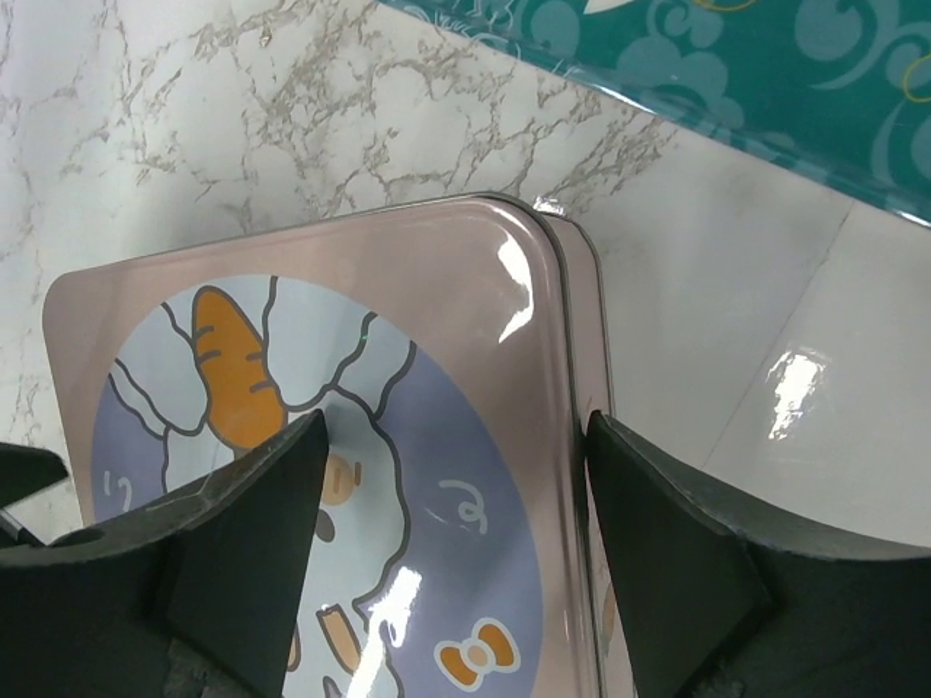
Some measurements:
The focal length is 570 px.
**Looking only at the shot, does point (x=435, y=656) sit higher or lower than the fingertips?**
Lower.

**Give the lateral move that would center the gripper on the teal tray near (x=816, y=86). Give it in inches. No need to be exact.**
Right: 4 in.

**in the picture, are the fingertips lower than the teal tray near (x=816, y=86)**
Yes.

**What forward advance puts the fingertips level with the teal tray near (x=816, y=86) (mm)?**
61 mm.

